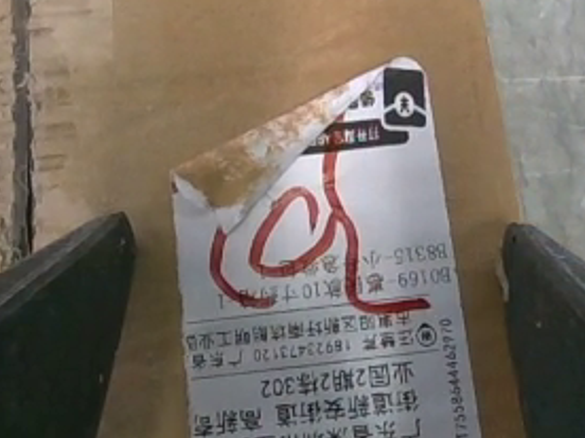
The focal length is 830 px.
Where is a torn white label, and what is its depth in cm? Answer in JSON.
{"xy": [329, 434], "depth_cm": 14.4}
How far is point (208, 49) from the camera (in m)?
0.164
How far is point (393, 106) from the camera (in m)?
0.159
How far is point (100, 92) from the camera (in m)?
0.162
